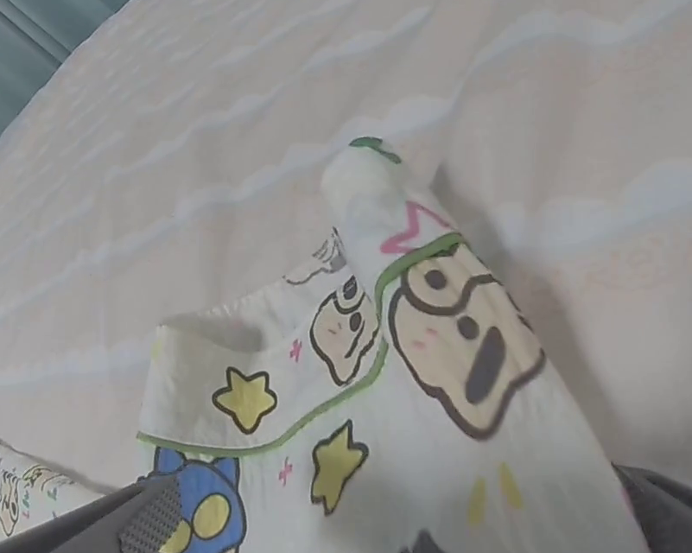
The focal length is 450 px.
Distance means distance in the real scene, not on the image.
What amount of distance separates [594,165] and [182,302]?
0.181 m

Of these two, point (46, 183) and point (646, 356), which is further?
point (46, 183)

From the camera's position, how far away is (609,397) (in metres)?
0.093

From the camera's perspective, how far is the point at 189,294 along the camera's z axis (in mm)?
207

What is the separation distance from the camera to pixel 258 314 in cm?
16.0

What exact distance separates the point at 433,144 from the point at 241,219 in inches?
3.86

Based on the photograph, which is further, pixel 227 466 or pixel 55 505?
pixel 55 505

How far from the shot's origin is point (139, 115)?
1.268 feet

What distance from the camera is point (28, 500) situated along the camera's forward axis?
211mm

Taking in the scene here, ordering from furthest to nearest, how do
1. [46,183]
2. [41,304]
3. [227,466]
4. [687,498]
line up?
[46,183], [41,304], [227,466], [687,498]

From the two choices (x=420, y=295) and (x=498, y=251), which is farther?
(x=498, y=251)

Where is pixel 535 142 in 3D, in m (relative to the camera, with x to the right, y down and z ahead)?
(0.060, -0.042, 0.130)

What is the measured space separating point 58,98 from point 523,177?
974 millimetres

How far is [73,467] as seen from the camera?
0.678 ft

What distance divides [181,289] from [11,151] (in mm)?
978

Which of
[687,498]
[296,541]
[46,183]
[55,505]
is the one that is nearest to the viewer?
[687,498]

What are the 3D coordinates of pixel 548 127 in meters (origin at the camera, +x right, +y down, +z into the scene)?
(0.064, -0.048, 0.130)

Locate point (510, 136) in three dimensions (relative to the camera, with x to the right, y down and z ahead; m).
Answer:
(0.054, -0.046, 0.136)

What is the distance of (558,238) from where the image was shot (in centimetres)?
11.5

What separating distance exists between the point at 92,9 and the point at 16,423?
4.581 feet

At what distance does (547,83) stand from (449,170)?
47mm

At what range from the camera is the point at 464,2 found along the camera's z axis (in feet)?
0.607

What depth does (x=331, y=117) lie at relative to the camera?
20.5cm
